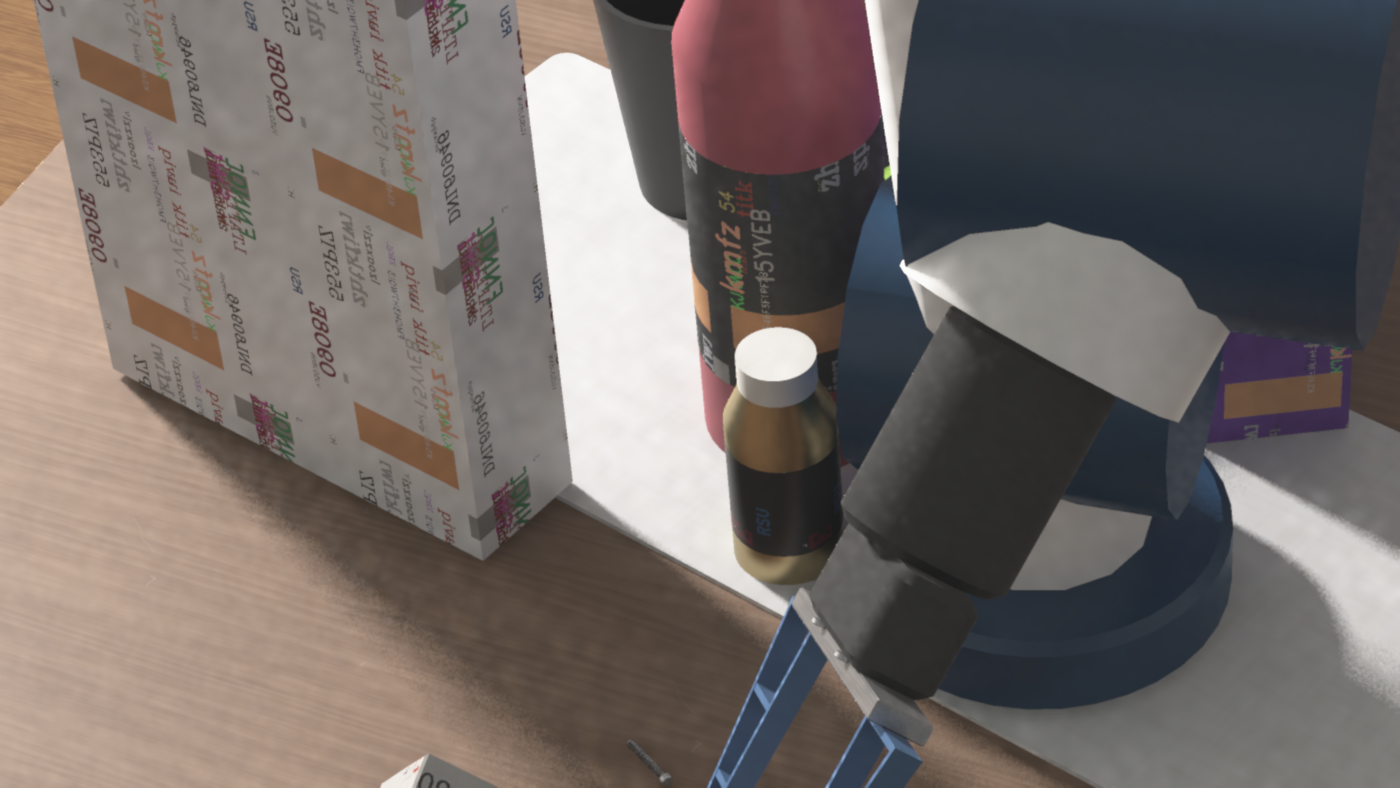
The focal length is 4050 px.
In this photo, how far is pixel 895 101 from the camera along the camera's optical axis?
130.7cm

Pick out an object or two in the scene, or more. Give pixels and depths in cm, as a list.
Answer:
- bottle (782, 460): 149.4 cm

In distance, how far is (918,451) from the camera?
3.450ft

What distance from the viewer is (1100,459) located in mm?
1403

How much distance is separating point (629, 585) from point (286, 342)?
0.162 meters

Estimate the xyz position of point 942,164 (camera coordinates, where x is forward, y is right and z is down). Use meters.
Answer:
(1.027, 0.062, -0.058)

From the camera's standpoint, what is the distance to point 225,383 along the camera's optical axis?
63.18 inches

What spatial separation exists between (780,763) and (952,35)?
1.654ft

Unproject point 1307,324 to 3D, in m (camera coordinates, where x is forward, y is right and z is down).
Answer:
(1.028, 0.154, -0.018)

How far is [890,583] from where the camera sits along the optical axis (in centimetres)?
104.3

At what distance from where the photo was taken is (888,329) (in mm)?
1411

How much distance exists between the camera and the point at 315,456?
5.225 feet

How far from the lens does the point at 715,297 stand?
1.539 meters

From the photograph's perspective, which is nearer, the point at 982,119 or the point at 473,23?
the point at 982,119

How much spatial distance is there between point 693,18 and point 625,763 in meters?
0.272

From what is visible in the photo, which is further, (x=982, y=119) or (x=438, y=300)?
(x=438, y=300)

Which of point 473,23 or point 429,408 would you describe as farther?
point 429,408

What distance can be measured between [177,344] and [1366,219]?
2.326 feet
